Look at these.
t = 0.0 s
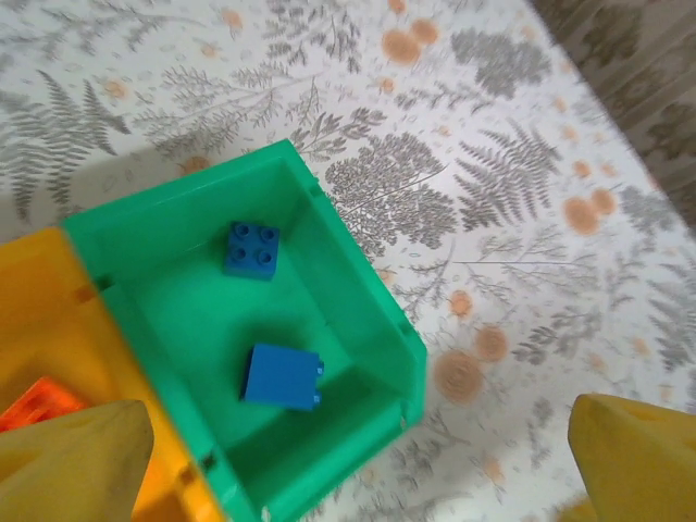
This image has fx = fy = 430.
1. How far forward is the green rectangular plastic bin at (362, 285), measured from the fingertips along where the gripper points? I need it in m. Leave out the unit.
0.13
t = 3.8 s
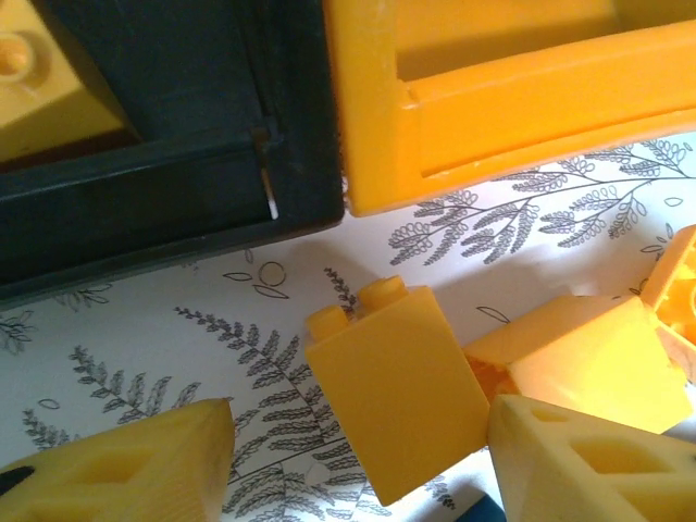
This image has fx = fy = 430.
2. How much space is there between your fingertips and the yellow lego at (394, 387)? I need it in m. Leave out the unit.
0.01
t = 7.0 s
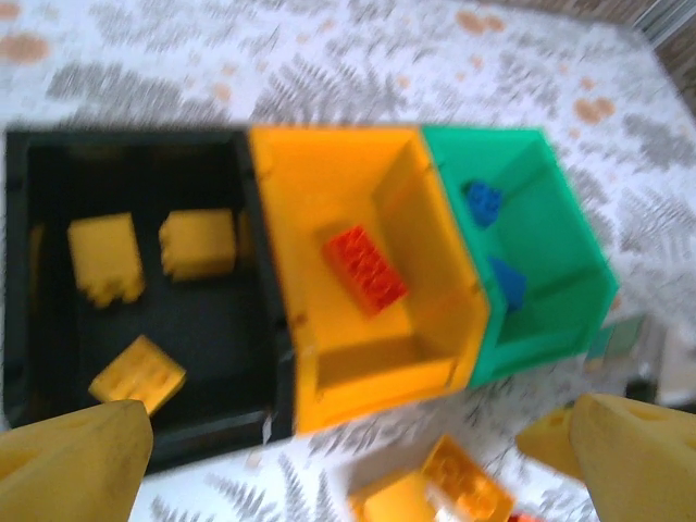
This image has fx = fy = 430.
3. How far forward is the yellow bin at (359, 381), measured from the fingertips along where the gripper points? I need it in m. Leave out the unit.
0.12
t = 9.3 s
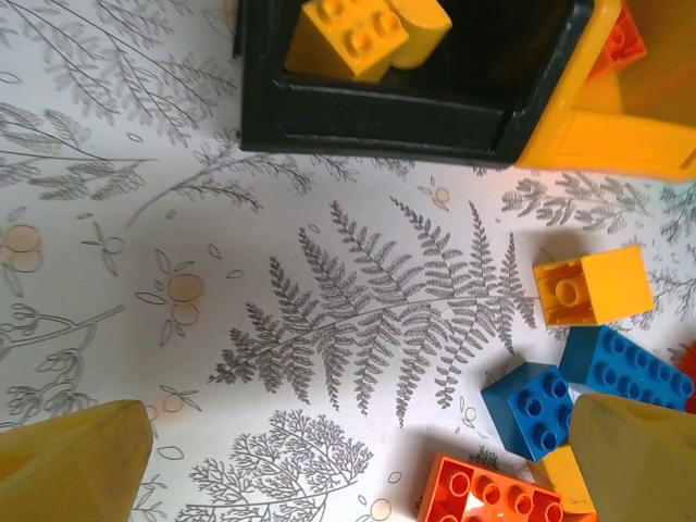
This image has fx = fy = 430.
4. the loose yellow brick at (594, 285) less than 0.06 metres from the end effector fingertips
no
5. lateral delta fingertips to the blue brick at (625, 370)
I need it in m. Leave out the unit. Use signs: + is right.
+0.13
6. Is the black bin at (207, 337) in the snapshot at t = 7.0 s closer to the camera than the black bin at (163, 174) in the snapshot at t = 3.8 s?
no
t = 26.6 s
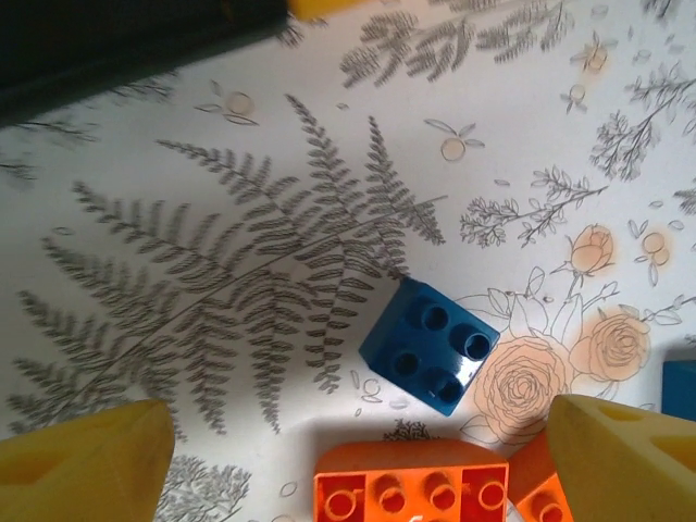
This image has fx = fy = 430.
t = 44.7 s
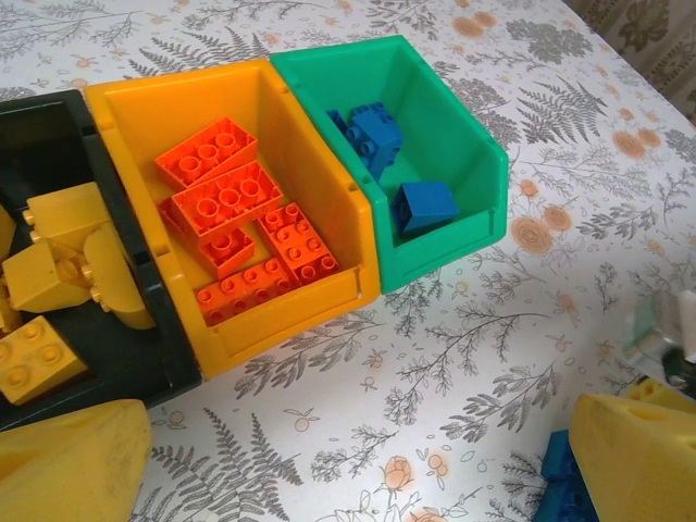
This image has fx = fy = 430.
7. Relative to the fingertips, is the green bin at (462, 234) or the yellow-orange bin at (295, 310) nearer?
yellow-orange bin
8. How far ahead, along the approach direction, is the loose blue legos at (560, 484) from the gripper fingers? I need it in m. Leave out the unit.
0.11
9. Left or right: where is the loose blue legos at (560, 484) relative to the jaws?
right
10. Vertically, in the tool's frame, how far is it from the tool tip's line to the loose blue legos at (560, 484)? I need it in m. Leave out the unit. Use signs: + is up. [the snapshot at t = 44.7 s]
-0.17
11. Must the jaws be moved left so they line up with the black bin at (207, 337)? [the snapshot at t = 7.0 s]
yes
